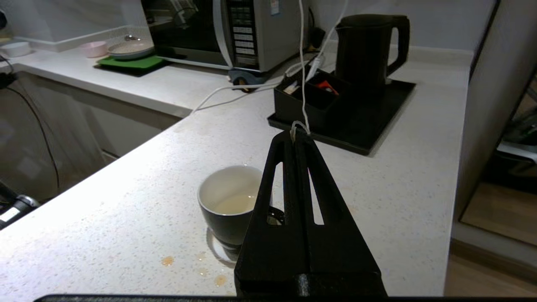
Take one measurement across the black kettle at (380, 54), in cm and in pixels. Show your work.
Real size ≈ 18.5 cm
Edges: (337, 53), (407, 55)
Size in the image = √((407 − 337)² + (55 − 53)²) = 70 px
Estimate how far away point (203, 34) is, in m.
0.895
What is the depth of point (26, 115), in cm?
136.3
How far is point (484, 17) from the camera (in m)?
0.803
